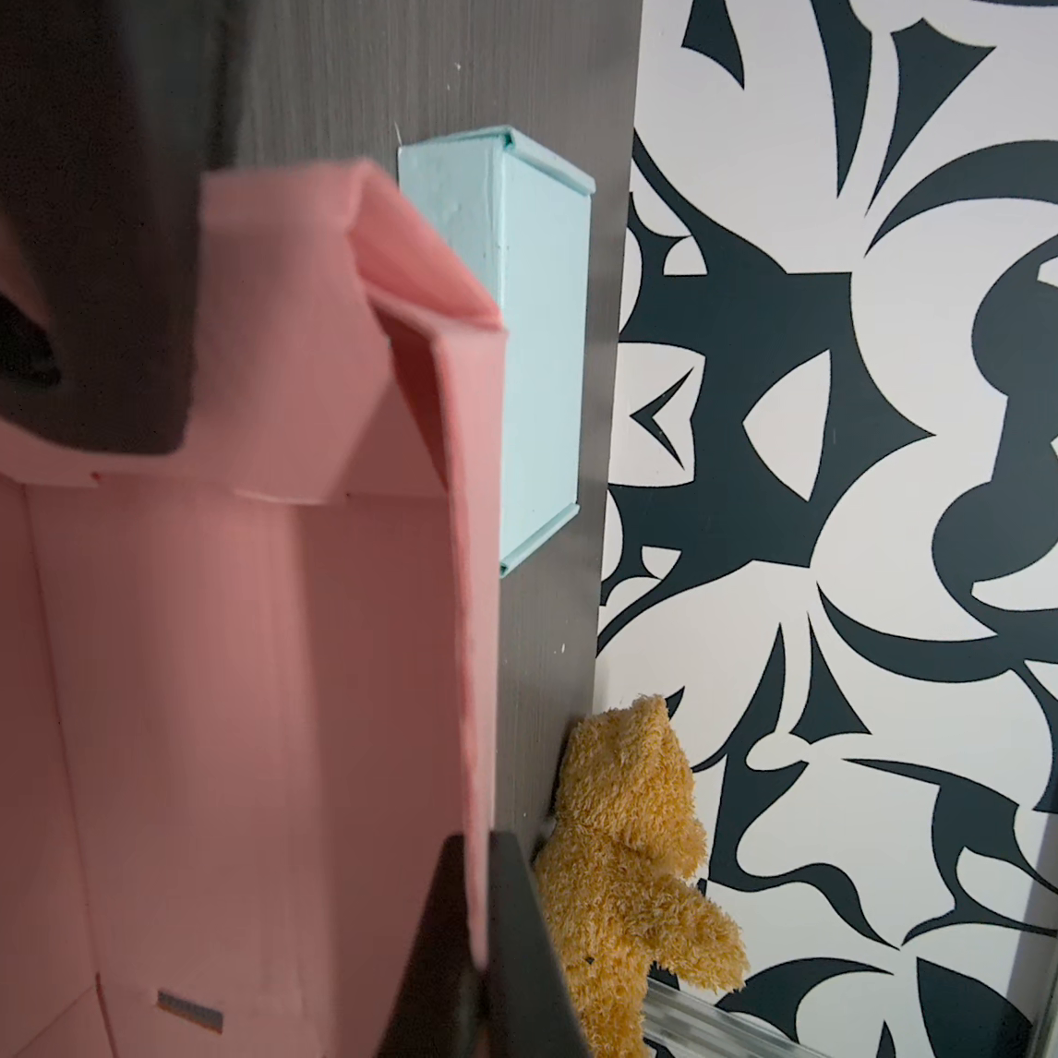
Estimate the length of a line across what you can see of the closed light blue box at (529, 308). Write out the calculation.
Actual span ≈ 17.1 cm
Endpoints: (482, 128), (577, 493)
Span in the image = √((577 - 482)² + (493 - 128)²) = 377 px
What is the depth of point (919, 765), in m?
0.545
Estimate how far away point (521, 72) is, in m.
0.306
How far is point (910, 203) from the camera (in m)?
0.468
